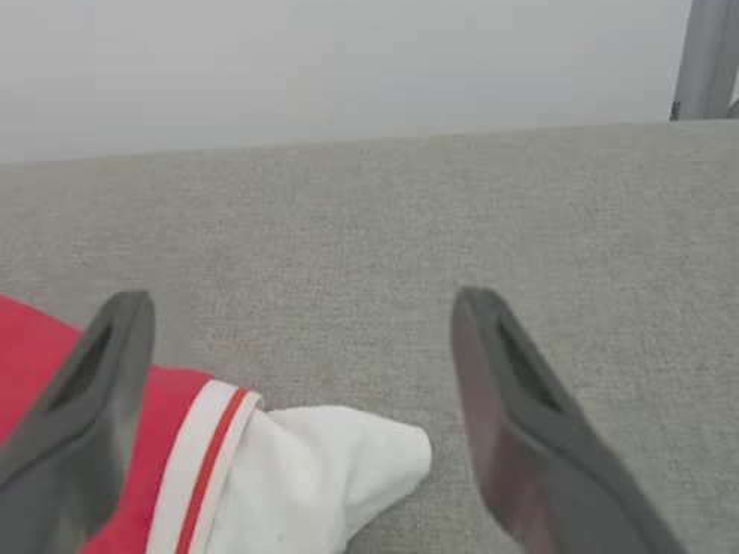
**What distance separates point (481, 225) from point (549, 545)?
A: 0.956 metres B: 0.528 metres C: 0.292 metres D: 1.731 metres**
C: 0.292 metres

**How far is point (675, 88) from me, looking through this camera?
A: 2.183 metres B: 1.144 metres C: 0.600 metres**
C: 0.600 metres

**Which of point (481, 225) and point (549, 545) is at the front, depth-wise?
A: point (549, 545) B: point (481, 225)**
A: point (549, 545)

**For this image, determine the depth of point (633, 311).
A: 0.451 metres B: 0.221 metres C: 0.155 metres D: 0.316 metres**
D: 0.316 metres

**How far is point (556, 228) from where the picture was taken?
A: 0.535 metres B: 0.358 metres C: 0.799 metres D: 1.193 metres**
B: 0.358 metres

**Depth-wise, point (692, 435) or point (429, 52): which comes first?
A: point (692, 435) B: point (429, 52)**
A: point (692, 435)

